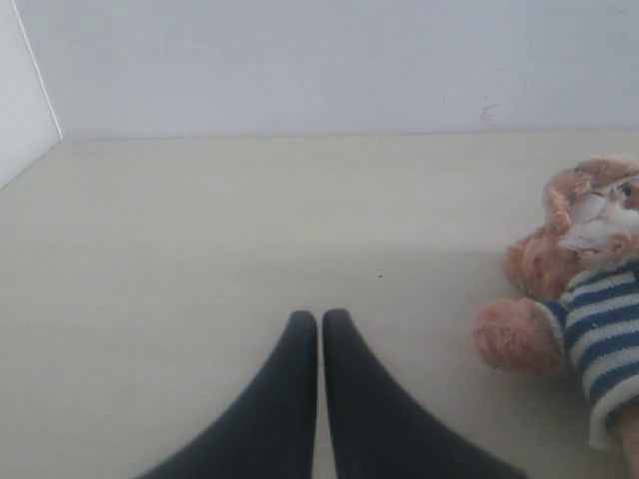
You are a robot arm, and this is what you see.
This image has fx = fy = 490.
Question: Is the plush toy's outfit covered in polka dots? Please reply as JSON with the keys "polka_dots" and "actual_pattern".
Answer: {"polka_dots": false, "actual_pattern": "stripes"}

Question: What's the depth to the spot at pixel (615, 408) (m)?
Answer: About 0.248 m.

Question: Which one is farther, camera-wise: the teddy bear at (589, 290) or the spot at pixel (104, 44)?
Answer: The spot at pixel (104, 44) sits farther back.

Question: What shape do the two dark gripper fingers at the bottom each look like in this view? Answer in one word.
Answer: Triangle

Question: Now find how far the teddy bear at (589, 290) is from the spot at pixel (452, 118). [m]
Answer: It comes to 0.398 m.

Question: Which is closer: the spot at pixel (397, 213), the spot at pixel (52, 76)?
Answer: The spot at pixel (397, 213) is nearer.

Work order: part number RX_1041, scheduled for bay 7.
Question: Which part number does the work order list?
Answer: The work order lists part number RX_1041.

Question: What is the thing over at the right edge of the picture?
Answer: It is a fuzzy stuffed animal that looks like a teddy bear.

